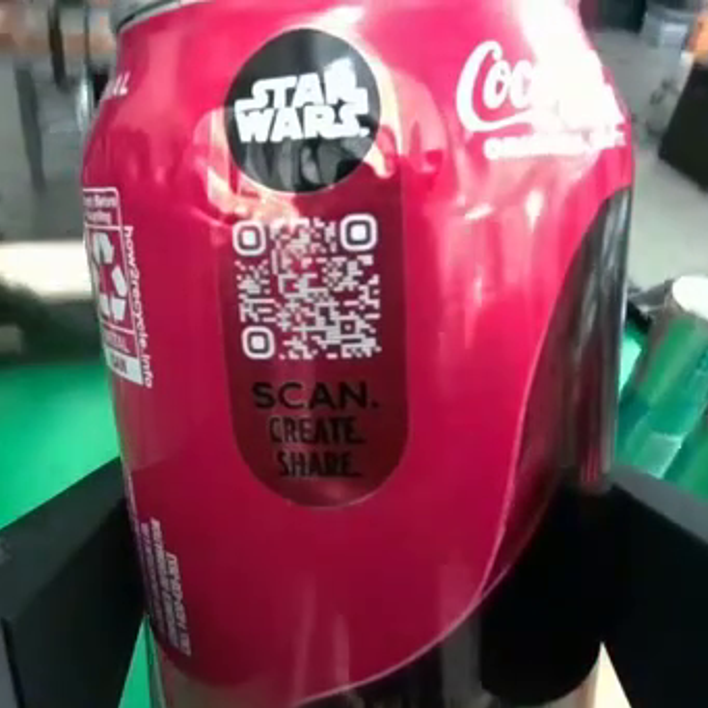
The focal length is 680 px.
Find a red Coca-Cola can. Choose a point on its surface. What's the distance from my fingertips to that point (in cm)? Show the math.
Where the fingertips would meet: pixel (376, 482), depth ≈ 10.9 cm
Red Coca-Cola can: pixel (360, 158), depth ≈ 5.7 cm
Forward = object depth - fingertip depth = 5.7 - 10.9 = -5.2 cm
Right of the fingertips ≈ -0.6 cm
Down from the fingertips ≈ -3.6 cm
Distance = sqrt(forward^2 + right^2 + down^2) = sqrt((-5.2)^2 + (-0.6)^2 + (-3.6)^2) = 6.4 cm
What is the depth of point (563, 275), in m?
0.07
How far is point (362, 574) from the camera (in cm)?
7.0
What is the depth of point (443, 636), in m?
0.07
